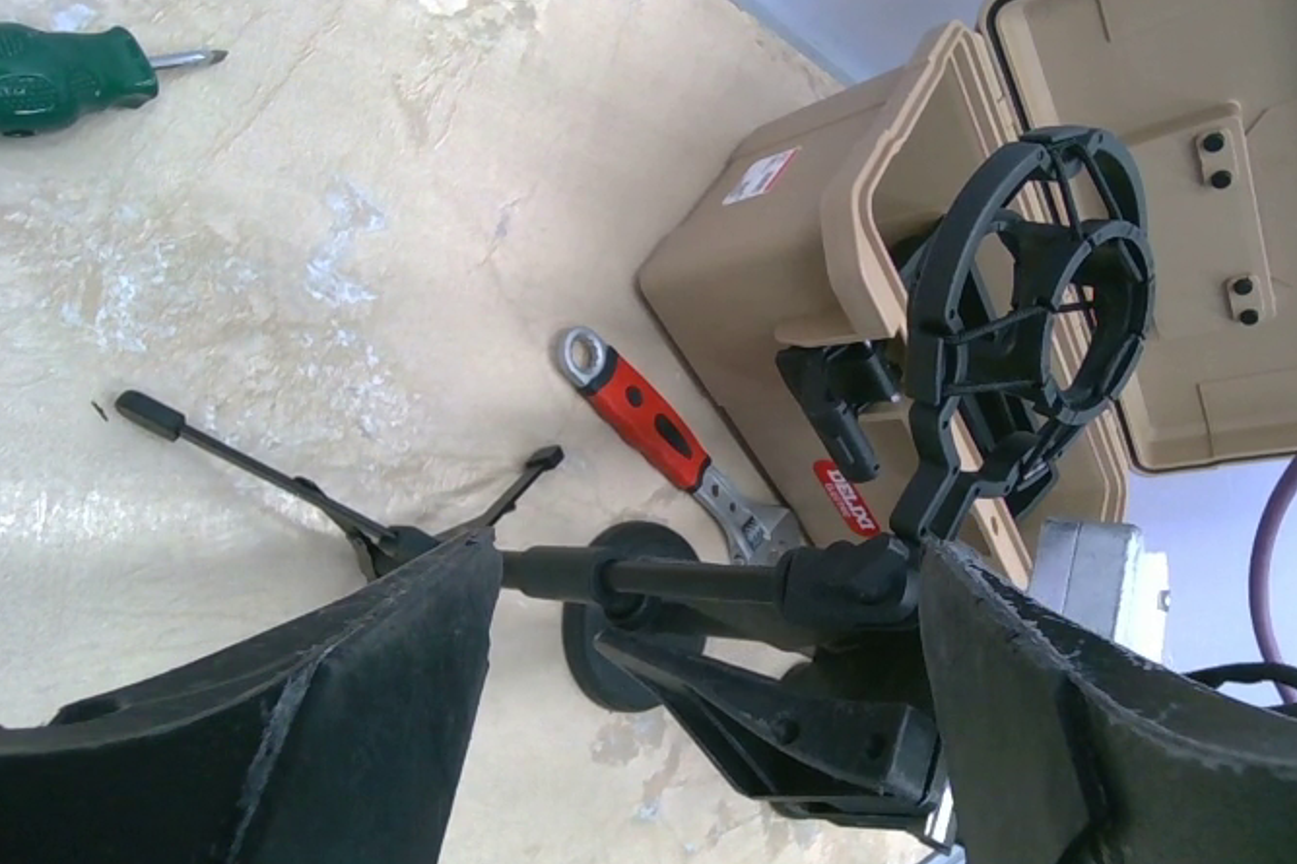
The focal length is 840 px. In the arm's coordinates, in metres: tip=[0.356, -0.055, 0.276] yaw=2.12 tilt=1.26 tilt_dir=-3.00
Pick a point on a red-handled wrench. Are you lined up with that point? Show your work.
Red-handled wrench: at (762, 525)
Where the gripper would land if it went straight down: (169, 573)
Offset right in the picture ≈ 0.351 m
Offset up in the picture ≈ 0.045 m
Picture right, in the arm's axes = (cos(yaw), sin(yaw)) = (cos(2.12), sin(2.12)) = (-0.522, 0.853)
Picture up, in the arm's axes = (-sin(yaw), cos(yaw)) = (-0.853, -0.522)
Move = offset right × picture right + offset up × picture up = 0.351 × (-0.522, 0.853) + 0.045 × (-0.853, -0.522) = (-0.222, 0.276) m
Goal = tip + move = (0.356, -0.055) + (-0.222, 0.276) = (0.134, 0.221) m
Length of the move = √((-0.222)² + 0.276²) = 0.354 m
Lined up (within 0.02 m)? 0.354 ≥ 0.02, so no
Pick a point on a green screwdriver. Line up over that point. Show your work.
Green screwdriver: at (18, 78)
Where the gripper would land if it went straight down: (169, 573)
Offset right in the picture ≈ -0.074 m
Offset up in the picture ≈ 0.151 m
Picture right, in the arm's axes = (cos(yaw), sin(yaw)) = (cos(2.12), sin(2.12)) = (-0.522, 0.853)
Picture up, in the arm's axes = (-sin(yaw), cos(yaw)) = (-0.853, -0.522)
Move = offset right × picture right + offset up × picture up = -0.074 × (-0.522, 0.853) + 0.151 × (-0.853, -0.522) = (-0.090, -0.142) m
Goal = tip + move = (0.356, -0.055) + (-0.090, -0.142) = (0.266, -0.197) m
Length of the move = √((-0.090)² + (-0.142)²) = 0.168 m
Lined up before moving (within 0.02 m)? 0.168 ≥ 0.02, so no
